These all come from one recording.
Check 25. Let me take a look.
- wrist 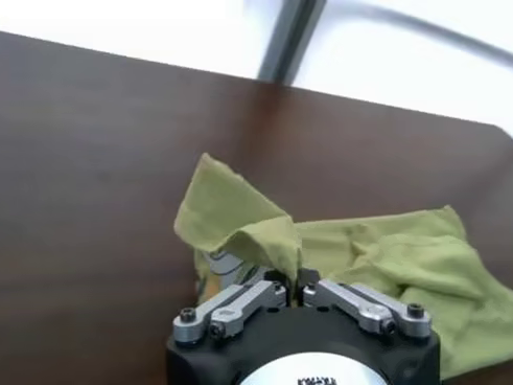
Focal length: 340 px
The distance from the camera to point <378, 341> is 14.6 centimetres.
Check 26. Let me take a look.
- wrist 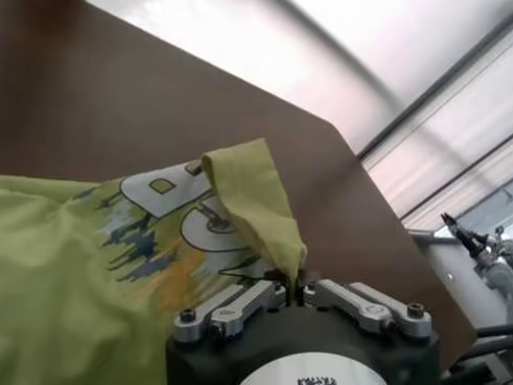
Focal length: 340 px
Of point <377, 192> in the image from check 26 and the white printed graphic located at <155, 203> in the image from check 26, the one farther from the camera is point <377, 192> in the image from check 26.
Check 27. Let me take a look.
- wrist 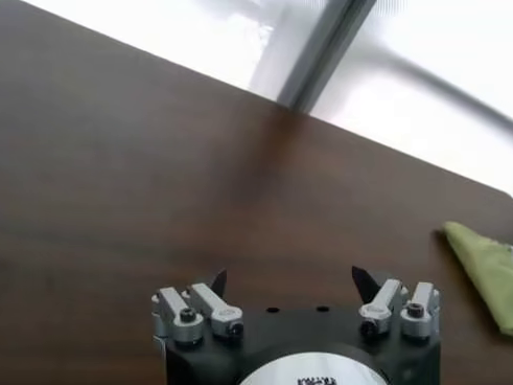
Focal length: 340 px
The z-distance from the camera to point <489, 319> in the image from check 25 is 38.4 centimetres.
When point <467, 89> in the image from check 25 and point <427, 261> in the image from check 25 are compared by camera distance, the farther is point <467, 89> in the image from check 25.
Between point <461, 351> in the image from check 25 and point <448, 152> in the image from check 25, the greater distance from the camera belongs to point <448, 152> in the image from check 25.
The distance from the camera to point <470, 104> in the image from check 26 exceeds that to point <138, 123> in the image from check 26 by 108.6 centimetres.
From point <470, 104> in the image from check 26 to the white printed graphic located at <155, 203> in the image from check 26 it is 162.2 centimetres.
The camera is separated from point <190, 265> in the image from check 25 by 33.7 centimetres.
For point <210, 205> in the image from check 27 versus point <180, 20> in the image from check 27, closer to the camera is point <210, 205> in the image from check 27.
